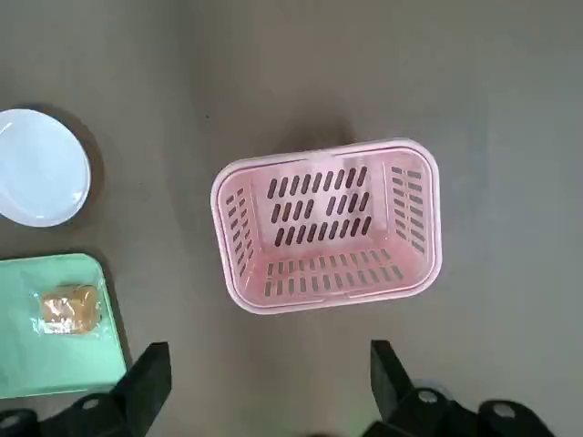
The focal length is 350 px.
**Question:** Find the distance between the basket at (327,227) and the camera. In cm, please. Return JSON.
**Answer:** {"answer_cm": 58.8}

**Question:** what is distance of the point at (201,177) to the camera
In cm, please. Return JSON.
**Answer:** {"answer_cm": 57.2}

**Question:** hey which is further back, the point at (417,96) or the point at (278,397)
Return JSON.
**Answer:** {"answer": "point at (278,397)"}

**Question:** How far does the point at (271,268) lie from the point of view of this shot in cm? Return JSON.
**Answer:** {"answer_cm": 56.4}

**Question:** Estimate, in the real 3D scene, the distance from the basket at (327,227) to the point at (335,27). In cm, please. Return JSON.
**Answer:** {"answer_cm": 30.4}

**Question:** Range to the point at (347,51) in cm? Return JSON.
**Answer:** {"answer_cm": 52.5}

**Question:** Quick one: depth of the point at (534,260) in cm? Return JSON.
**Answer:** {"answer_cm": 59.9}

